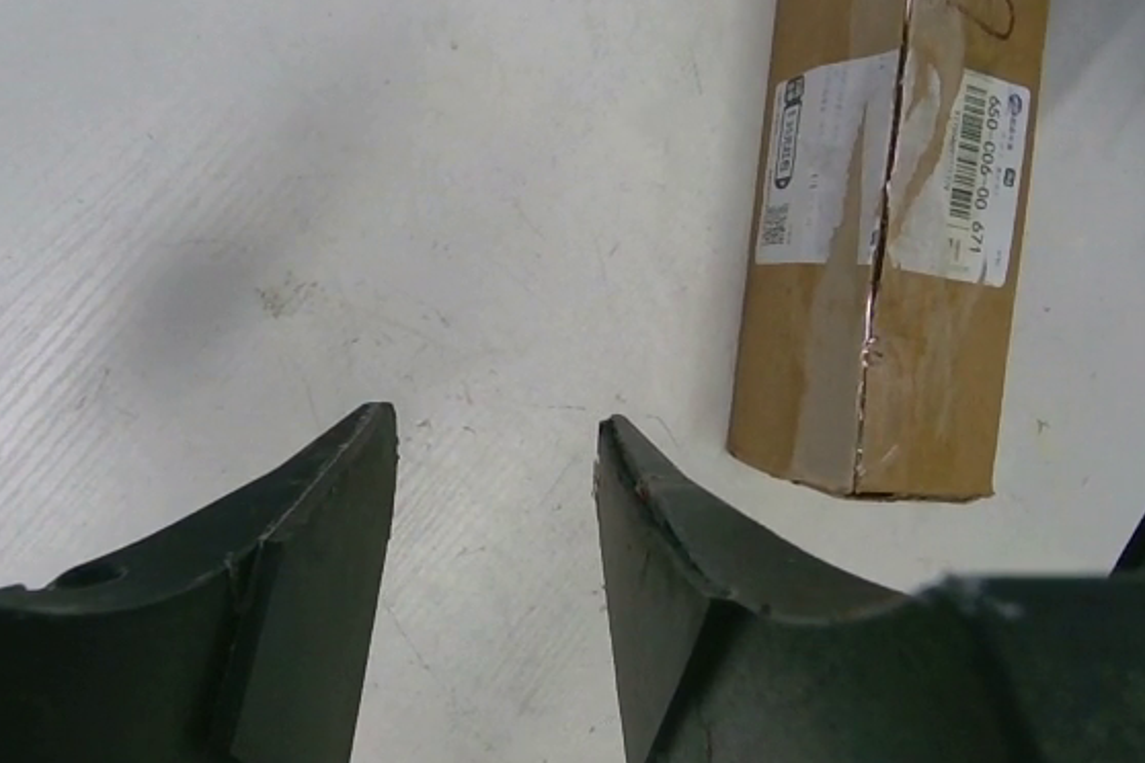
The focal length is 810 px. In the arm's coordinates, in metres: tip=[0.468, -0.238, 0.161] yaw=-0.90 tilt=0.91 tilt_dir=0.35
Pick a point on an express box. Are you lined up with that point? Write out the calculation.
Express box: at (901, 165)
Going straight down, the gripper lands at: (358, 372)
Offset right in the picture ≈ 0.176 m
Offset up in the picture ≈ 0.074 m
Picture right, in the arm's axes = (cos(yaw), sin(yaw)) = (cos(-0.90), sin(-0.90)) = (0.622, -0.783)
Picture up, in the arm's axes = (-sin(yaw), cos(yaw)) = (0.783, 0.622)
Move = offset right × picture right + offset up × picture up = 0.176 × (0.622, -0.783) + 0.074 × (0.783, 0.622) = (0.167, -0.092) m
Goal = tip + move = (0.468, -0.238) + (0.167, -0.092) = (0.635, -0.330) m
Distance to move = √(0.167² + (-0.092)²) = 0.191 m
Lined up (within 0.02 m)? 0.191 ≥ 0.02, so no
